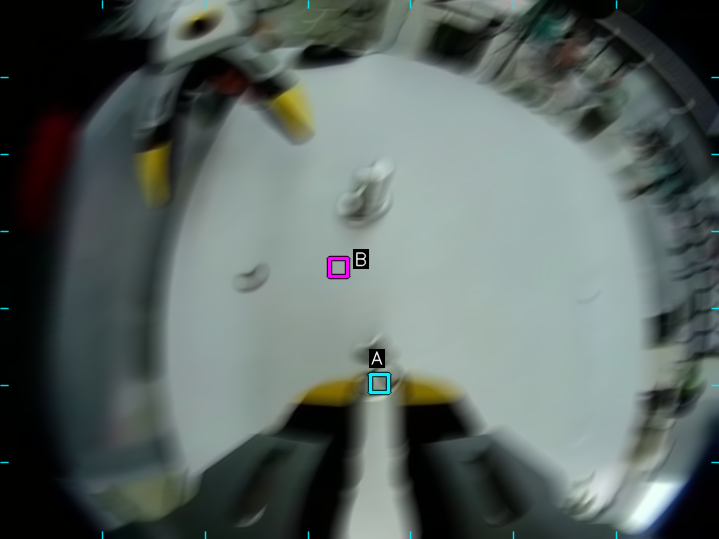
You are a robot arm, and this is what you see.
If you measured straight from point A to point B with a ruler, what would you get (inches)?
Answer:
My estimate is 4.7 in.
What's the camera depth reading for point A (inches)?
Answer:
Point A sits about 4.8 in away.
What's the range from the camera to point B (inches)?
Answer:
It's 8.5 in away.
